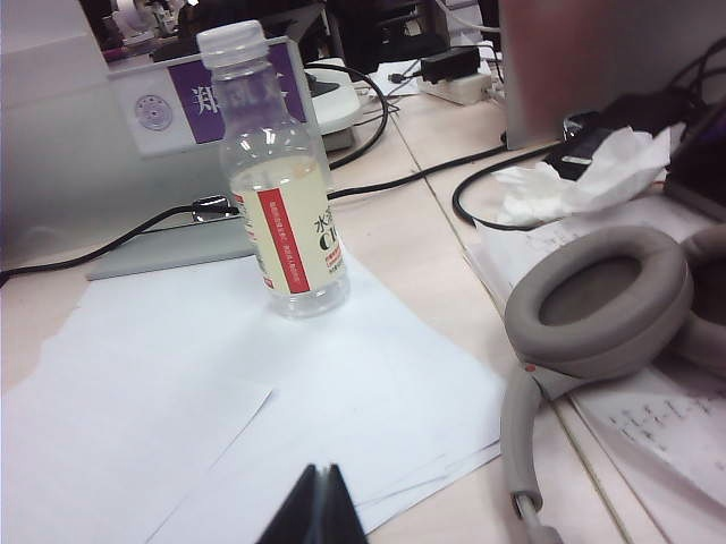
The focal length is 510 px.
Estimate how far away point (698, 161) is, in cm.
40.8
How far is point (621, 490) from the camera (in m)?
0.230
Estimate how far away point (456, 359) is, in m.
0.320
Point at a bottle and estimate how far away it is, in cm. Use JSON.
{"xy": [268, 159], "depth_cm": 33.3}
